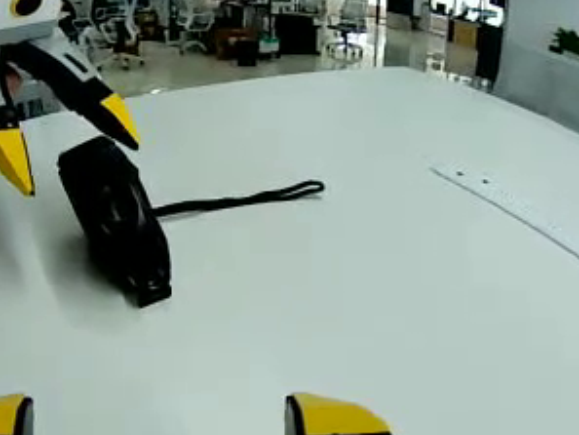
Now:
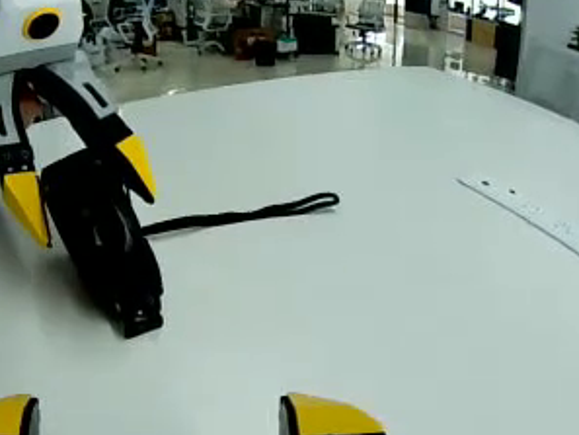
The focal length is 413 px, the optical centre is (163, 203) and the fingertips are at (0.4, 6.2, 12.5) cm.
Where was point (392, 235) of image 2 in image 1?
[375, 219]
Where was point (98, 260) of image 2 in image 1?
[112, 236]
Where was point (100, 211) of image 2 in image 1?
[117, 189]
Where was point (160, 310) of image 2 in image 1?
[169, 281]
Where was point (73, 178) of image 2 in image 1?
[83, 161]
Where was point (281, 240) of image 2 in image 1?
[272, 226]
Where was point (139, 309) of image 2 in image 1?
[150, 280]
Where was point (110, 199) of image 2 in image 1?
[125, 179]
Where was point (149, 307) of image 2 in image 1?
[159, 278]
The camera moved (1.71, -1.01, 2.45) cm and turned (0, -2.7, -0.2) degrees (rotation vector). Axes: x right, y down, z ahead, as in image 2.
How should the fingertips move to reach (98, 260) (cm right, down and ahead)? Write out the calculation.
Same point in image 1: (112, 236)
Lens distortion: small
Corrected for the turn = (112, 236) rotated by (0, 2.7, 0.2) degrees = (132, 236)
Parallax in x = 132 - 98 = 34 px
Pixels from centre = 132 - 163 = -31 px
Depth = (focal length * move right - pixels from centre * move ahead) / parallax = (413 * 1.71 - (-31) * 2.45) / 34 = (706.23 - (-75.95)) / 34 = 782.18 / 34 = 23.0 cm
Right of the camera = (x - centre x) * depth / focal length = (98 - 163) * 23.0 / 413 = -3.6 cm
Down from the camera = (y - centre y) * depth / focal length = (260 - 203) * 23.0 / 413 = 3.2 cm
Offset = (right, down, depth) - fingertips = (-3.6, 3.2, 23.0) - (0.4, 6.2, 12.5) = (-4.0, -3.0, 10.5) cm
Would the fingertips close on that exact spot? no
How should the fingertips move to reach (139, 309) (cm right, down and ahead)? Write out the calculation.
Same point in image 1: (150, 280)
Lens distortion: small
Corrected for the turn = (150, 280) rotated by (0, 2.7, 0.2) degrees = (169, 280)
Parallax in x = 169 - 139 = 30 px
Pixels from centre = 169 - 163 = 6 px
Depth = (focal length * move right - pixels from centre * move ahead) / parallax = (413 * 1.71 - 6 * 2.45) / 30 = (706.23 - 14.7) / 30 = 691.53 / 30 = 23.1 cm
Right of the camera = (x - centre x) * depth / focal length = (139 - 163) * 23.1 / 413 = -1.3 cm
Down from the camera = (y - centre y) * depth / focal length = (309 - 203) * 23.1 / 413 = 5.9 cm
Offset = (right, down, depth) - fingertips = (-1.3, 5.9, 23.1) - (0.4, 6.2, 12.5) = (-1.7, -0.3, 10.6) cm
Would the fingertips close on that exact spot? no
